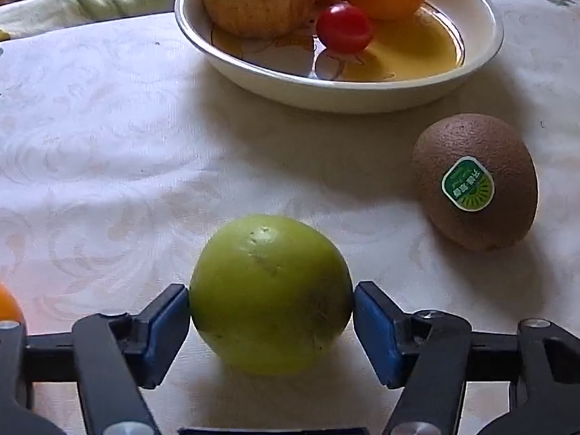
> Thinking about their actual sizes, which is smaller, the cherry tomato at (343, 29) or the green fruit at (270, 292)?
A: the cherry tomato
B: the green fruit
A: the cherry tomato
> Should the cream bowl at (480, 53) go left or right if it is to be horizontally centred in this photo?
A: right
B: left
B: left
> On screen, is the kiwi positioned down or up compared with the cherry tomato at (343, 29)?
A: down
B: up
A: down
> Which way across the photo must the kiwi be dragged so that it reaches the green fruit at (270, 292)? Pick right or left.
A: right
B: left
B: left
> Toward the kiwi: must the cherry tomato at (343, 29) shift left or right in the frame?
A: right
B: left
A: right
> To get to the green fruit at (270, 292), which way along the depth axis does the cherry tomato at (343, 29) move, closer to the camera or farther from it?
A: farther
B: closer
B: closer
